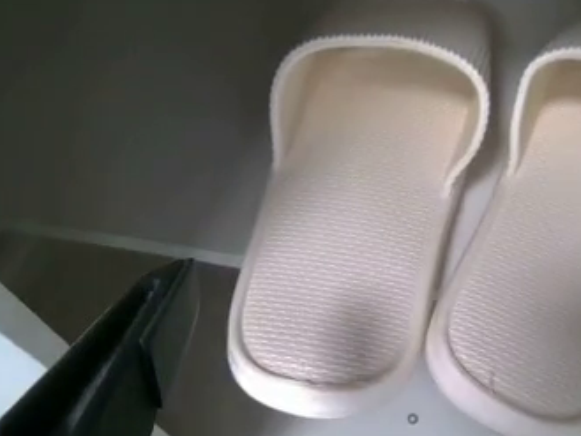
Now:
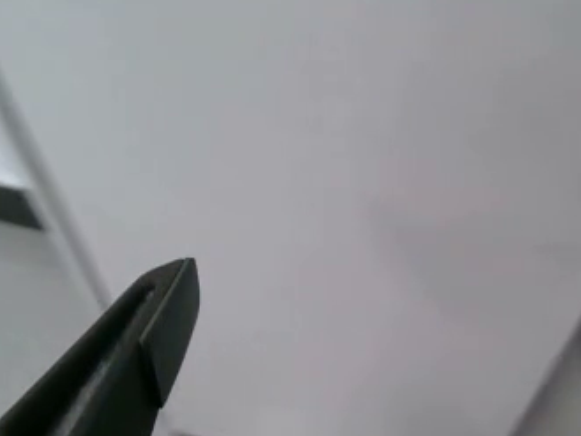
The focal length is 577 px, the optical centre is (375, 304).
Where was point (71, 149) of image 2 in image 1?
out of view
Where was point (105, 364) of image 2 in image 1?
on the gripper
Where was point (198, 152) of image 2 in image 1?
out of view
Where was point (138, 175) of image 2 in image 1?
out of view
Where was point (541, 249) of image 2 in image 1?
out of view
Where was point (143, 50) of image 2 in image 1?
out of view
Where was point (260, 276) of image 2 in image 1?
out of view
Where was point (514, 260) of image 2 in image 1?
out of view
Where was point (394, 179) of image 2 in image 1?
out of view
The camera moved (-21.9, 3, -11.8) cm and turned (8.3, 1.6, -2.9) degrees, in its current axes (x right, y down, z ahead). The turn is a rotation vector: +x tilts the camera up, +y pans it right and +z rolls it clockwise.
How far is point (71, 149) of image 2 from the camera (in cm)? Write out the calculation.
Same point in image 1: out of view, so can't triangulate
Depth by eye ~ 26.3 cm
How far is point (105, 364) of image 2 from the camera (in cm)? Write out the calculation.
Same point in image 1: it moves with the camera, so can't triangulate
Depth by eye ~ 9.2 cm
